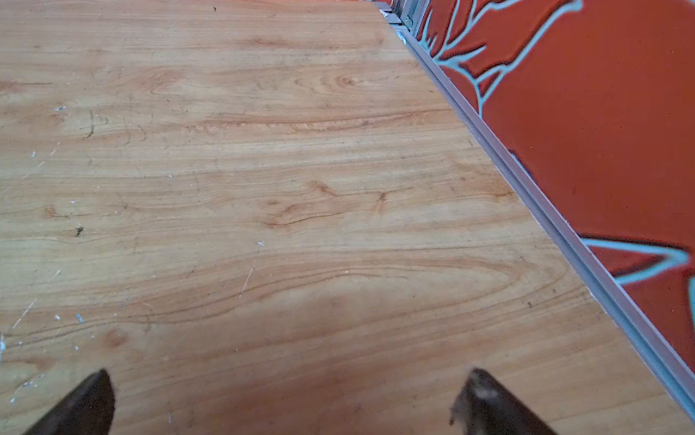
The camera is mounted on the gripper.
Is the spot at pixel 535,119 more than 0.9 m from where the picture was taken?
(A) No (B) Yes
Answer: (A) No
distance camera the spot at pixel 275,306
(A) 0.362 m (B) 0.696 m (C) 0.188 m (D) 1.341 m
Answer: (C) 0.188 m
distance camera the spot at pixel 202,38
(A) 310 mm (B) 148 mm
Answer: (A) 310 mm
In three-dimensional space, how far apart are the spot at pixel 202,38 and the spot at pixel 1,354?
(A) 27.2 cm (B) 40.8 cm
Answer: (A) 27.2 cm
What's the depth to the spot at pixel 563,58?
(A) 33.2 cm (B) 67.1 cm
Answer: (A) 33.2 cm
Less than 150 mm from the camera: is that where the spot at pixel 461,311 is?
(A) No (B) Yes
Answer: (A) No
